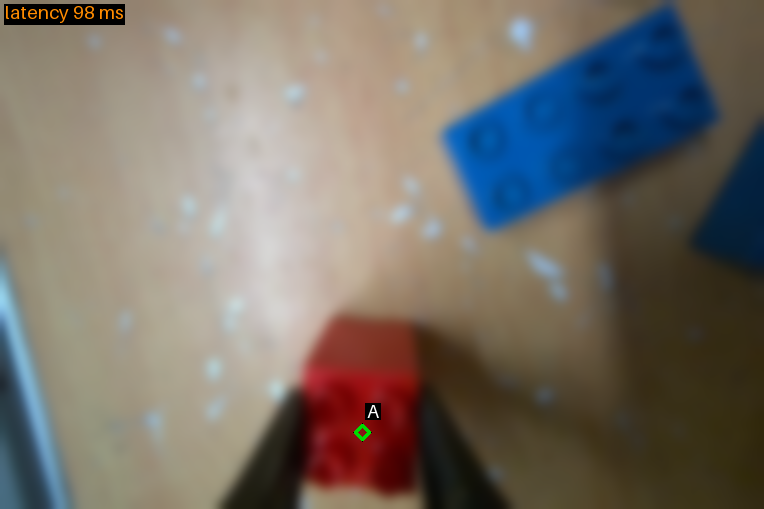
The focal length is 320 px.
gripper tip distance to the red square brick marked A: 1.0 cm
